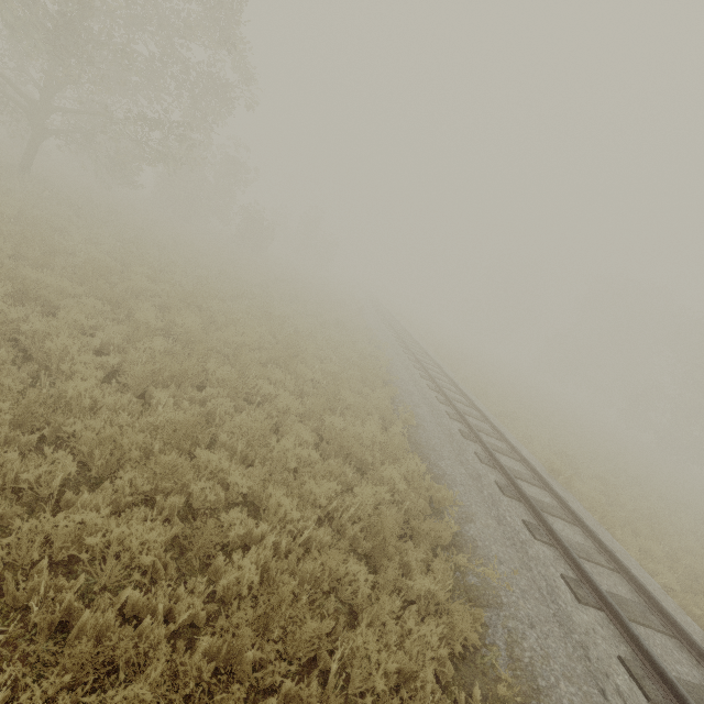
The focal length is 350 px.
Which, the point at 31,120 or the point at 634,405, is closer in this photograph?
the point at 31,120

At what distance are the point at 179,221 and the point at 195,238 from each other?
4379 mm

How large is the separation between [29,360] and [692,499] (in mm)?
29063

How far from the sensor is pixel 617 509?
1187cm

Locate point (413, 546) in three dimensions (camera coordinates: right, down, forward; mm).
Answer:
(923, 2937, 5324)

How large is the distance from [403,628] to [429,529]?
1762 millimetres

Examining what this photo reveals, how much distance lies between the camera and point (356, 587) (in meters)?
4.25

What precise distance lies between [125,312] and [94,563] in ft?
20.6

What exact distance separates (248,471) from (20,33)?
16.1 metres

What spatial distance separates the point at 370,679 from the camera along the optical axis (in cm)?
344

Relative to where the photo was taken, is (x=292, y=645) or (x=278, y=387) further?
(x=278, y=387)

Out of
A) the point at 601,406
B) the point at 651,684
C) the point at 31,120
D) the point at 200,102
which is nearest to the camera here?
the point at 651,684

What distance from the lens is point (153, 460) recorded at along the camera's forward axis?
4.40 meters

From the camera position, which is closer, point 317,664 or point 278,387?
point 317,664

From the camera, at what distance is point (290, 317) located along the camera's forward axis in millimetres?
15641

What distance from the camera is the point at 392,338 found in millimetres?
21016

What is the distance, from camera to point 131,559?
11.8ft

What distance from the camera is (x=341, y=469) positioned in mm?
6070

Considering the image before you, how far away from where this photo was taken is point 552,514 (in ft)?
26.0

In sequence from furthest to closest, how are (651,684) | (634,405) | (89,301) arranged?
(634,405) → (89,301) → (651,684)

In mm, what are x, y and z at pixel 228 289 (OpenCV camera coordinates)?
(-4782, -2402, 13602)

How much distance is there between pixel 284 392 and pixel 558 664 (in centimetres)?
633
